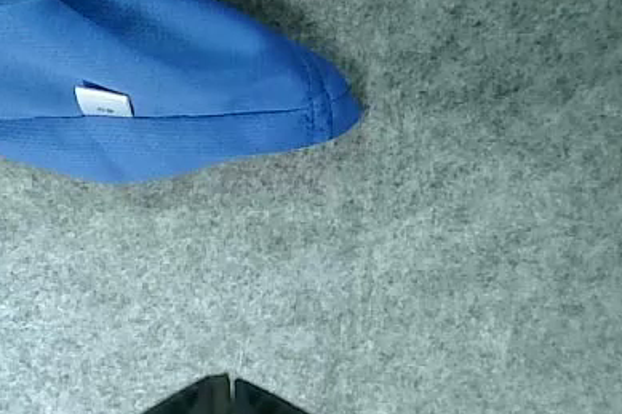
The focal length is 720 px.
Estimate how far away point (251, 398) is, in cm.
13.4
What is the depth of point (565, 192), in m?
0.22
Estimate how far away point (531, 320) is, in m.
0.23
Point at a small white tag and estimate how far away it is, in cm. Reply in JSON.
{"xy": [95, 101], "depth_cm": 19.3}
